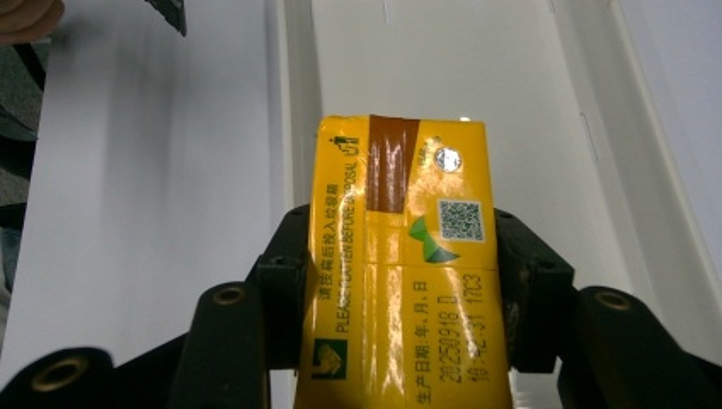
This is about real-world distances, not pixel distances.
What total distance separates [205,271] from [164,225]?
0.130 feet

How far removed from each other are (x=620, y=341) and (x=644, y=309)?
12 millimetres

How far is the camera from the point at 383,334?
0.073 meters

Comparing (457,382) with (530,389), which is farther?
(530,389)

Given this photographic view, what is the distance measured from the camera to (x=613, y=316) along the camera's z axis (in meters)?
0.062

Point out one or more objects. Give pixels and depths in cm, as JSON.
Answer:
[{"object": "yellow drink carton", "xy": [401, 256], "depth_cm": 7.8}]

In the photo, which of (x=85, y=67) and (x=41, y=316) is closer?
(x=41, y=316)

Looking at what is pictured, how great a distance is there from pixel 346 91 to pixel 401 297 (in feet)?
0.668

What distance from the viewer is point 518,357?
7.5 centimetres

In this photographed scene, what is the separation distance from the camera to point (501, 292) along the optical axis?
8.0cm

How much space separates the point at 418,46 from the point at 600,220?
6.60 inches

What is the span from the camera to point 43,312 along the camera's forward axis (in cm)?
20.8

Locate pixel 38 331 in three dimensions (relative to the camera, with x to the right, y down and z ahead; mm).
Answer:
(-180, 71, 205)

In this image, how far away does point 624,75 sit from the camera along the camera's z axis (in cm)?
22.1

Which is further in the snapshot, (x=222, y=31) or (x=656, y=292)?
(x=222, y=31)

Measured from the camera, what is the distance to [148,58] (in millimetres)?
258

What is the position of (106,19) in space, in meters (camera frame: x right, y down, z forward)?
(-0.184, -0.134, 0.266)

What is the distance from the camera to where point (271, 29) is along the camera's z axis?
0.266 m
